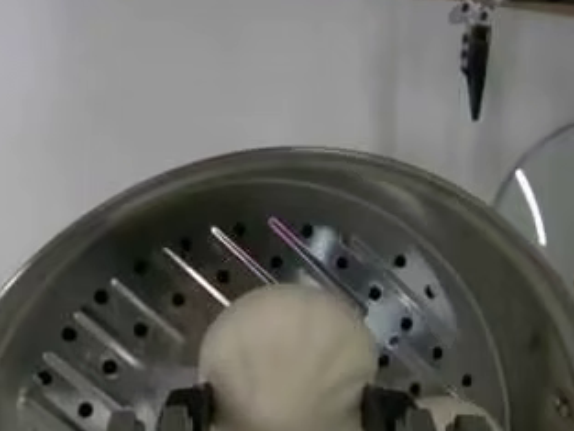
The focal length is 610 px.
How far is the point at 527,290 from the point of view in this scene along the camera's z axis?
27.9 cm

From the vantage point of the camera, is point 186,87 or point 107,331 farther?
point 186,87

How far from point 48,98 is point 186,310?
21.7 centimetres

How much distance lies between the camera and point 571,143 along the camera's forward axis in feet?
1.816

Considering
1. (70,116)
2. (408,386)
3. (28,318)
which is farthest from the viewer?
(70,116)

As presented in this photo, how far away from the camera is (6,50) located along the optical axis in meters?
0.412

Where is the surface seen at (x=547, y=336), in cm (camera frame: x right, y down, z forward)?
(12.1, 5.7, 28.5)

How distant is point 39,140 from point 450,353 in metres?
0.300

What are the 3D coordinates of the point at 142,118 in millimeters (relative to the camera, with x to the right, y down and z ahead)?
(-104, -69, 437)

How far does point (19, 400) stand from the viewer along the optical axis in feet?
0.867

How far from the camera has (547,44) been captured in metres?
0.552

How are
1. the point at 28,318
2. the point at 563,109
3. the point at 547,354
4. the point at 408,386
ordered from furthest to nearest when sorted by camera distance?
the point at 563,109 → the point at 408,386 → the point at 547,354 → the point at 28,318

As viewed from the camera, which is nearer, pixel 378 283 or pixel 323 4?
pixel 378 283

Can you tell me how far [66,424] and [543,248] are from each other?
426 millimetres

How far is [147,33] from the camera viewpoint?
0.442 meters

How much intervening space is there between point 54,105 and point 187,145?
96 millimetres

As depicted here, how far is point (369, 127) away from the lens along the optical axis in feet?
1.610

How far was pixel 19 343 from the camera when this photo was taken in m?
0.259

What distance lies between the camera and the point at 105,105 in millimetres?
430

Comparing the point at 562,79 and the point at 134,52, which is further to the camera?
the point at 562,79

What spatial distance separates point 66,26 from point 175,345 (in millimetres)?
258

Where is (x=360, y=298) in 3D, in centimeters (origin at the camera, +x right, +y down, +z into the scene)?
(3.7, 4.2, 31.1)

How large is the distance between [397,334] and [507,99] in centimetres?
30.1
